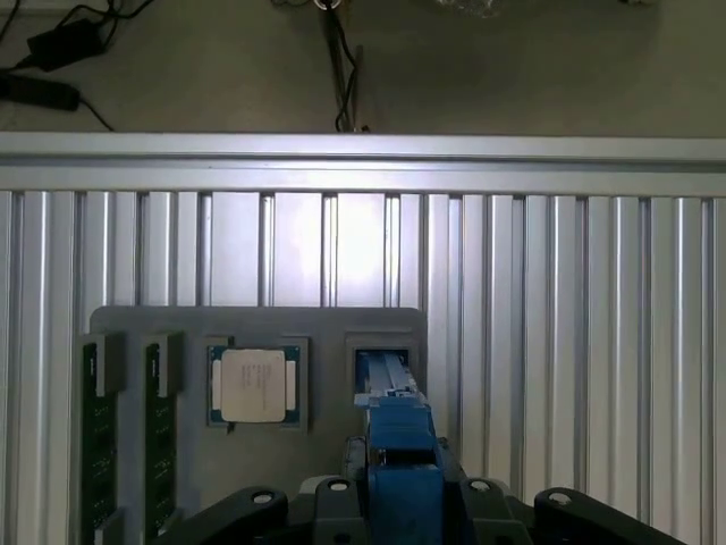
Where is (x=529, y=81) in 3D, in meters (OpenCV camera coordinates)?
(0.429, -0.505, 1.138)

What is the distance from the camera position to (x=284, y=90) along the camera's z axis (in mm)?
1139

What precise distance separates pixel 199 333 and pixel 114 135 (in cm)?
13.8

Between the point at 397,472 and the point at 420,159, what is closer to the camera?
the point at 397,472

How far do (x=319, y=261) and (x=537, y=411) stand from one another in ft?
0.539

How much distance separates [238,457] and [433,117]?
1033 millimetres

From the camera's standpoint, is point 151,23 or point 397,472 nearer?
point 397,472

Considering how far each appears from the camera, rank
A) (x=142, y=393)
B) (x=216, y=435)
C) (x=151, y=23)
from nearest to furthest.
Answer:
(x=142, y=393) → (x=216, y=435) → (x=151, y=23)

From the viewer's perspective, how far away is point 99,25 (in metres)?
1.121

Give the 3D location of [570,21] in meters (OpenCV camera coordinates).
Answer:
(0.541, -0.668, 1.149)

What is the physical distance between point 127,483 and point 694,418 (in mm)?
354

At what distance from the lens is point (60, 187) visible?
27.9cm

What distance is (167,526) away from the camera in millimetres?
254

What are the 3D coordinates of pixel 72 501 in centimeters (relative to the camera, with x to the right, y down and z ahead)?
(-18.2, 14.0, 27.6)

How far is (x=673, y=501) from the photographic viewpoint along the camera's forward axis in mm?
275

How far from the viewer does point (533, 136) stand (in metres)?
0.281

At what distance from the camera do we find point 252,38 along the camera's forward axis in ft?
3.742

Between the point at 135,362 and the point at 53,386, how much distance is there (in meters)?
0.058

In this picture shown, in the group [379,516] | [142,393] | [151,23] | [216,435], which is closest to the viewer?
[379,516]

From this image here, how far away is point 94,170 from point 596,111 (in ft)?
3.960

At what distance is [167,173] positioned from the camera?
28.1 cm

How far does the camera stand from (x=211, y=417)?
262 mm

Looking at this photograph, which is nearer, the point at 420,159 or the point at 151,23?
the point at 420,159
